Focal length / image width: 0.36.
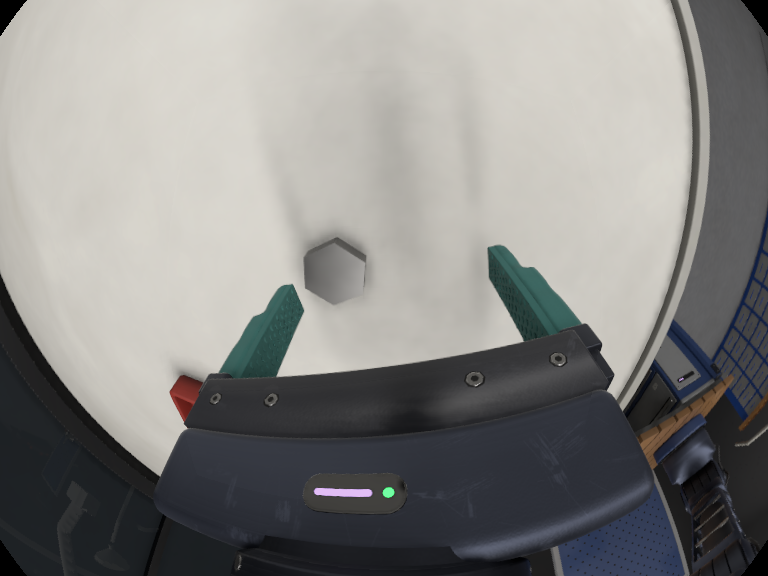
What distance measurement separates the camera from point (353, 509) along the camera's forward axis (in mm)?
36

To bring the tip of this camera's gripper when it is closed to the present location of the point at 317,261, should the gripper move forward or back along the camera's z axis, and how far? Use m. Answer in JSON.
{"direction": "forward", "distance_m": 0.035}

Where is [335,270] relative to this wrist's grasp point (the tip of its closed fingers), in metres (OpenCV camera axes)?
(-0.037, -0.008, 0.038)

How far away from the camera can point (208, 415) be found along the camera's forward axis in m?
0.061

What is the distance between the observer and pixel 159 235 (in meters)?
0.189

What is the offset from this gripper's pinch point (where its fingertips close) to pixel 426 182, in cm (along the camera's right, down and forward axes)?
(2.4, -6.4, 1.7)

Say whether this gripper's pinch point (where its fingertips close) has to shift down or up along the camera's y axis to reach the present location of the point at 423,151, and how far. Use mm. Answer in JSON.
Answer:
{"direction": "up", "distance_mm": 82}

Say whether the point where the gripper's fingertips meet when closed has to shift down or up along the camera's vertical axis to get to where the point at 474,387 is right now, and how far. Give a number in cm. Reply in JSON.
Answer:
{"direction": "down", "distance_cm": 2.6}

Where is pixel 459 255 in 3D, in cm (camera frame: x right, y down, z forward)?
(5.5, -2.4, 19.5)

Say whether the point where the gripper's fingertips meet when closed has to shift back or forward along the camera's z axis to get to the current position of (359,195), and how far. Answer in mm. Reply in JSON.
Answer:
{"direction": "forward", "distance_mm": 23}

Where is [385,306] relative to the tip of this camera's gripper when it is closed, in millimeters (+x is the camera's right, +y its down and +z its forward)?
(-2, 19, 66)

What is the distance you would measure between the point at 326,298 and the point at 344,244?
4.3 cm

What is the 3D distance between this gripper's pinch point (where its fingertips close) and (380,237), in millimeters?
49

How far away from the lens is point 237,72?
5.04 inches

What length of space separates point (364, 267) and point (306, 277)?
4.3 cm

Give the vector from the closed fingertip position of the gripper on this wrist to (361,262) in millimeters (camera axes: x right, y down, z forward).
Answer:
(-19, -13, 34)

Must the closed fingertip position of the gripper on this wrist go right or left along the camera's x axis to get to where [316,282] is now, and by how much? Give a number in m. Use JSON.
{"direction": "left", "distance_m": 0.052}

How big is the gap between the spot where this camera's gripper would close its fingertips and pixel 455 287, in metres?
0.076

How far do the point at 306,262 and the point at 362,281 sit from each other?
42mm

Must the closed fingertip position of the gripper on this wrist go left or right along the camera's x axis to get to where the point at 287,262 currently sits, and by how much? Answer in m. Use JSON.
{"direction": "left", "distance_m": 0.077}
